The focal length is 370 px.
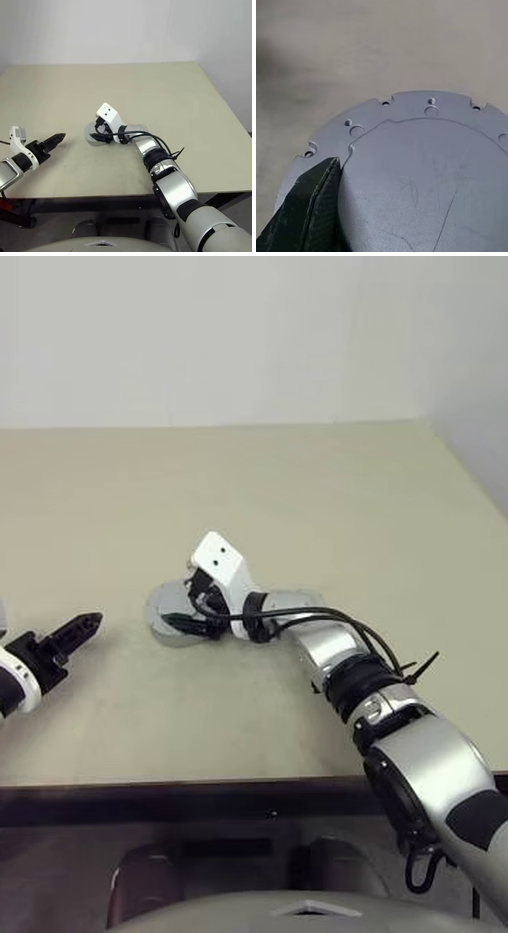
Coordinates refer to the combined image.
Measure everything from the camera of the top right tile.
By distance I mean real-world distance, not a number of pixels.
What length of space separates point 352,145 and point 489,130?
0.138 ft

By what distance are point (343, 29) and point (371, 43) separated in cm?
1.7

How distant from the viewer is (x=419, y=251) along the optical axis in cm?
8.8

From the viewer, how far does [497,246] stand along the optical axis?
0.290ft

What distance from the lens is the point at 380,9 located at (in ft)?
0.621

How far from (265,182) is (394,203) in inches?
2.07

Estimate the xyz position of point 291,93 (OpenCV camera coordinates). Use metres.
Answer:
(-0.037, -0.014, 0.152)

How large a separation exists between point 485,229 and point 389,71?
0.091 meters

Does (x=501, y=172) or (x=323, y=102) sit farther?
(x=323, y=102)

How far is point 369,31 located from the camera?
17.8 cm

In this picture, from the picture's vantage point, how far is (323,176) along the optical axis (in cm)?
9.2

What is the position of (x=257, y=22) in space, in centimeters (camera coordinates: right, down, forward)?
(-6.0, -5.0, 17.7)

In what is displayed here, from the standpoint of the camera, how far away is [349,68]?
0.535 ft

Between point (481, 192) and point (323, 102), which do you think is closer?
point (481, 192)

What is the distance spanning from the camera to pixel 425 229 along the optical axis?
0.301ft

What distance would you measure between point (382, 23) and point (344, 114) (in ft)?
0.263

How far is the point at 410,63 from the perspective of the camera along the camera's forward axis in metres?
0.167

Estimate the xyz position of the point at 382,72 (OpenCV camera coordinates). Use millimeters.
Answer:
(0, -24, 163)

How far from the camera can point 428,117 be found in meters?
0.115

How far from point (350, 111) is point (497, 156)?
47 mm
